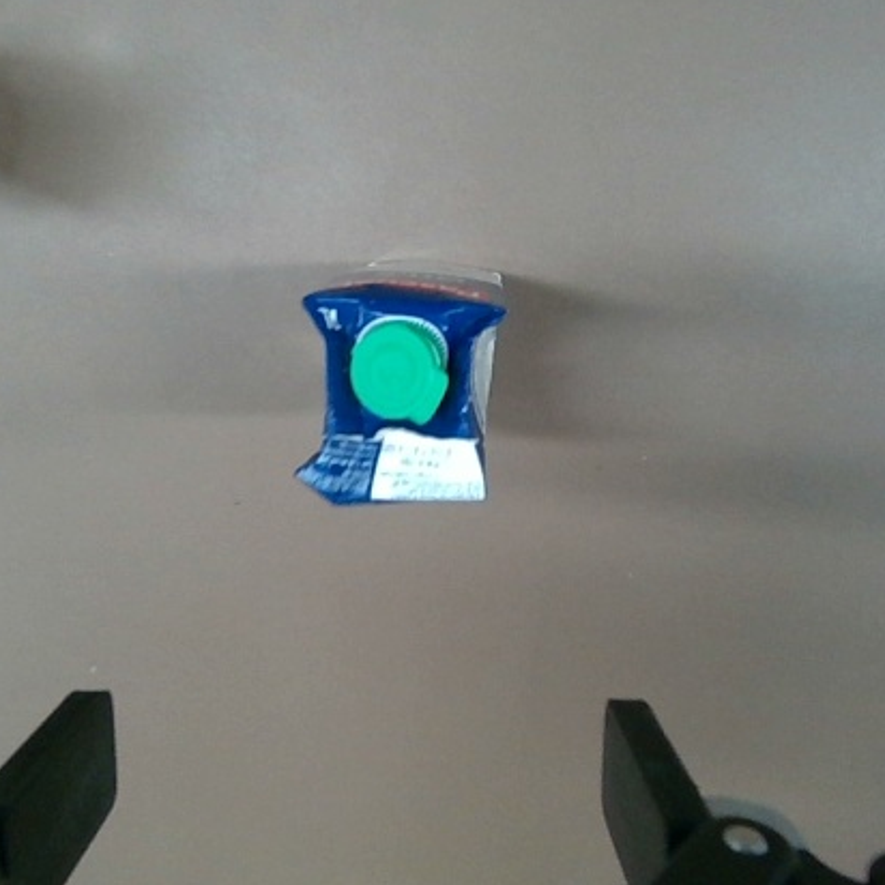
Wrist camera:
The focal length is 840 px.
The camera sees the green cap at a depth of 26.9 centimetres.
The breadth of the green cap is about 3.2 centimetres.
